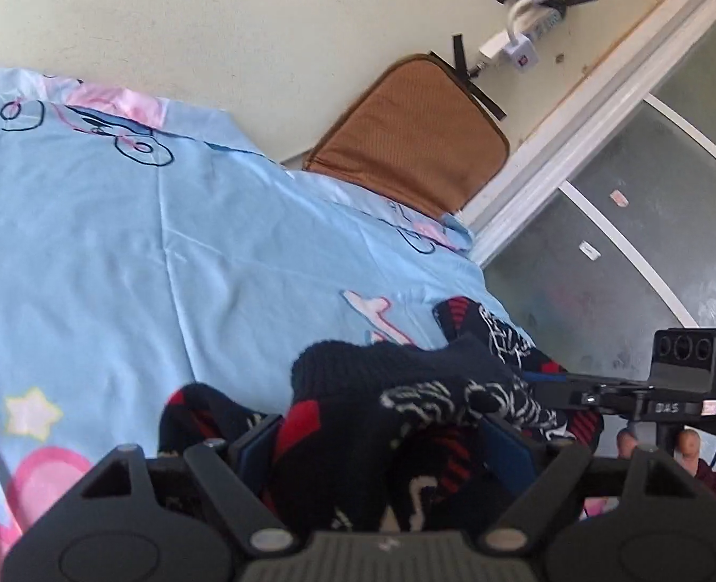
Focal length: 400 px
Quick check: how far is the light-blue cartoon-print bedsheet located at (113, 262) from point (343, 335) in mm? 172
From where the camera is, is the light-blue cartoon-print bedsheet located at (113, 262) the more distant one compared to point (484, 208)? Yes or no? no
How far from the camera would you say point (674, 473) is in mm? 63
